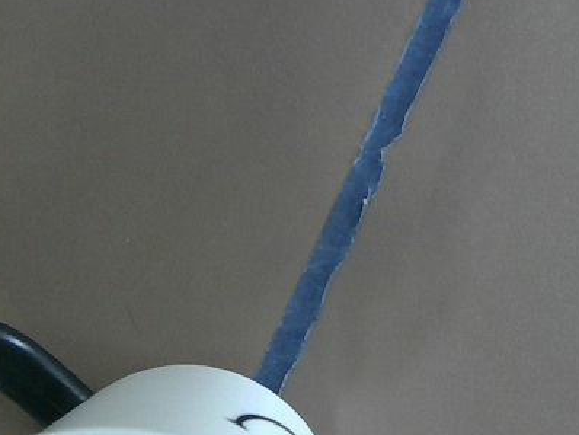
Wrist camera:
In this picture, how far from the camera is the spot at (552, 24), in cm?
It's roughly 20 centimetres from the lens.

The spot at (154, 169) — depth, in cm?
Around 20 centimetres.

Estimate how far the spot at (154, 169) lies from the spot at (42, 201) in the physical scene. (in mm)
My estimate is 35 millimetres.

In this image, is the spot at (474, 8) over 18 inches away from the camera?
No

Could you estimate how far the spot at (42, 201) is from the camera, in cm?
About 20 centimetres.

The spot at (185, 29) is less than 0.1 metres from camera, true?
No

